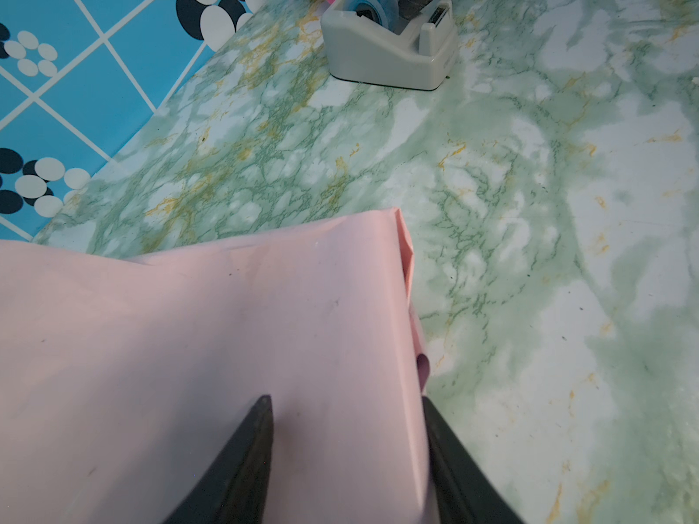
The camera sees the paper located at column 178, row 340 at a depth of 118 mm.
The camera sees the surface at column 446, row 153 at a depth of 215 mm.
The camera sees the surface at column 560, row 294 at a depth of 160 mm.
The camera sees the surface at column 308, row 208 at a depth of 225 mm.
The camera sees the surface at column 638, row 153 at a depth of 180 mm.
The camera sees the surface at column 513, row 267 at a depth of 171 mm.
